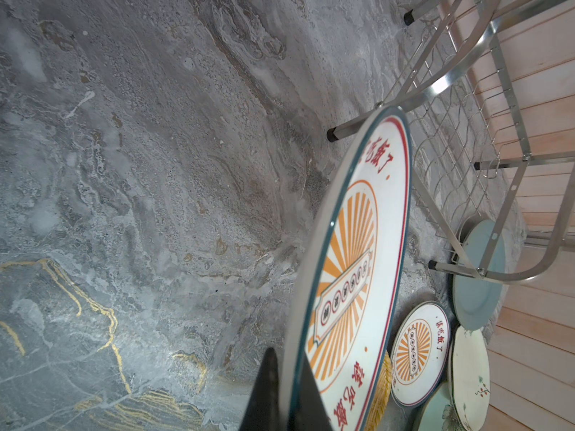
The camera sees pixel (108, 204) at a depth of 20 cm.
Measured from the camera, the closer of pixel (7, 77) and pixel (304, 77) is pixel (7, 77).
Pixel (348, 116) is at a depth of 33 cm.
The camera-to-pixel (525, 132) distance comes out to 42 cm.
